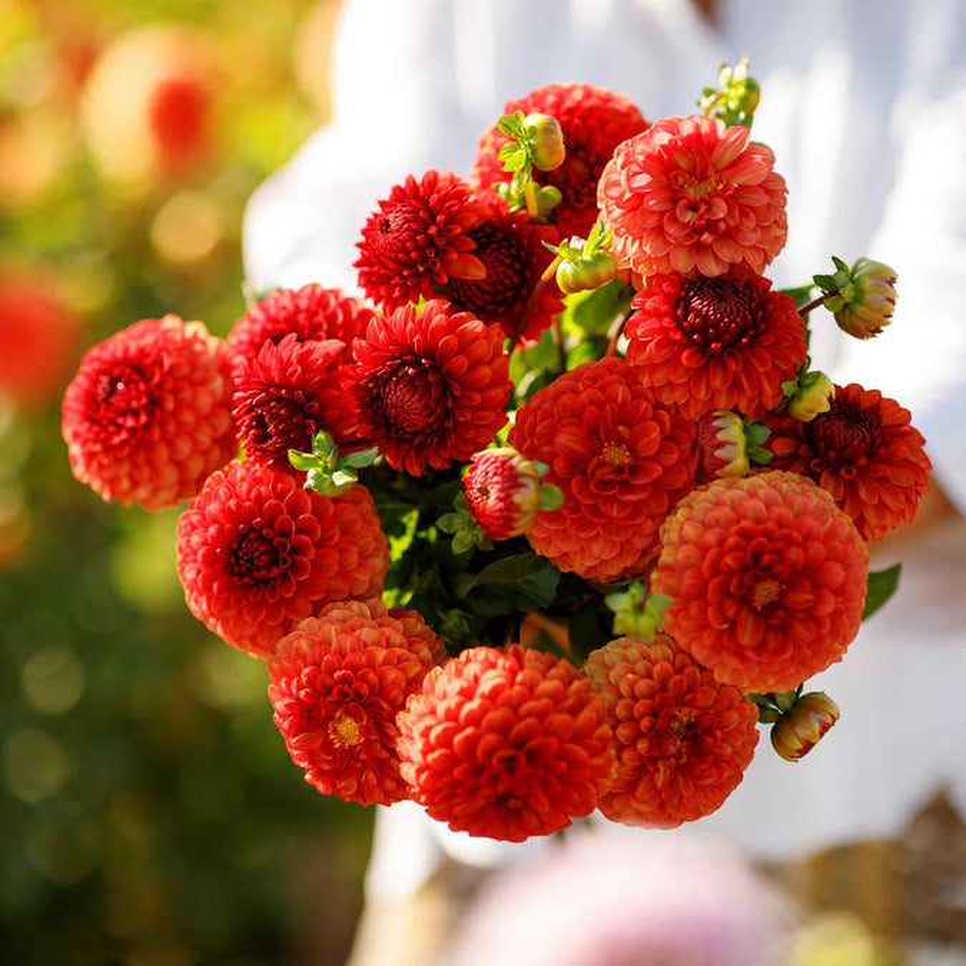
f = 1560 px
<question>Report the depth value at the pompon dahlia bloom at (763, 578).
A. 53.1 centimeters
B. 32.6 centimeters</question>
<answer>A.</answer>
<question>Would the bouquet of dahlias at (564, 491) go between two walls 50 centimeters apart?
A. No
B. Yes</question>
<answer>B.</answer>
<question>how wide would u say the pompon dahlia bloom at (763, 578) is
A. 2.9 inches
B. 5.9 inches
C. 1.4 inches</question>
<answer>A.</answer>
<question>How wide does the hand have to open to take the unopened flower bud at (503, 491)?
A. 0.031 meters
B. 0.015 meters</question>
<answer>A.</answer>
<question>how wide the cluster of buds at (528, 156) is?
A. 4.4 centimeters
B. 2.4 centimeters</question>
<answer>B.</answer>
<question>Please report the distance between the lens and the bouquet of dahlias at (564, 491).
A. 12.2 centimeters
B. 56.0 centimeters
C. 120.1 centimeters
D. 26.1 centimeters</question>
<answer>B.</answer>
